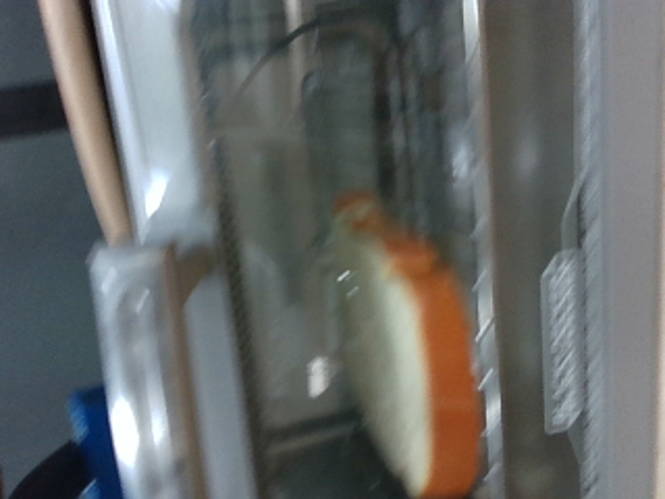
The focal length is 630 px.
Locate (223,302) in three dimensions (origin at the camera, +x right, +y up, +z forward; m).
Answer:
(-0.040, -0.018, 0.213)

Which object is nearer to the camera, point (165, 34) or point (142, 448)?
point (142, 448)

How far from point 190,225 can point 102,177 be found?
80 millimetres

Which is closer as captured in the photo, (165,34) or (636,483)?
(165,34)

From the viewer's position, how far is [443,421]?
0.781 ft

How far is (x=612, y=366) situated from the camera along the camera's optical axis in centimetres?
24.2

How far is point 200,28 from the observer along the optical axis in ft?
0.686

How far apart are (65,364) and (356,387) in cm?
33.5

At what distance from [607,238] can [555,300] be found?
0.029 meters

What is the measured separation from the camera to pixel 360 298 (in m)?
0.293

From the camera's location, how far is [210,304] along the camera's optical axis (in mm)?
213

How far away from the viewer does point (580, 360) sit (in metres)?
0.239

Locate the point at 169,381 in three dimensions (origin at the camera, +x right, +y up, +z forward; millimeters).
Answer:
(-46, -35, 170)

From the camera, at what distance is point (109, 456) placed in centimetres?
29.0

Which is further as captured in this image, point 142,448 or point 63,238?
point 63,238

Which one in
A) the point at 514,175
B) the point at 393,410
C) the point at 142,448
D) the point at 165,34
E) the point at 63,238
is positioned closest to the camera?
the point at 142,448

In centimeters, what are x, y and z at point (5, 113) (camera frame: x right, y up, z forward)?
(-19.4, 7.7, 36.7)

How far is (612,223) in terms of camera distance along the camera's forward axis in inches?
9.00

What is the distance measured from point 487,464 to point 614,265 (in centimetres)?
8.9

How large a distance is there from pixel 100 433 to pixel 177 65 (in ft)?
0.579

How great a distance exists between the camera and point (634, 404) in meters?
0.243

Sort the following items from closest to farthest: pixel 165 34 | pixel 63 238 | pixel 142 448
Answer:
pixel 142 448 < pixel 165 34 < pixel 63 238

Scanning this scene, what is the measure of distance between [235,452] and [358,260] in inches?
4.02
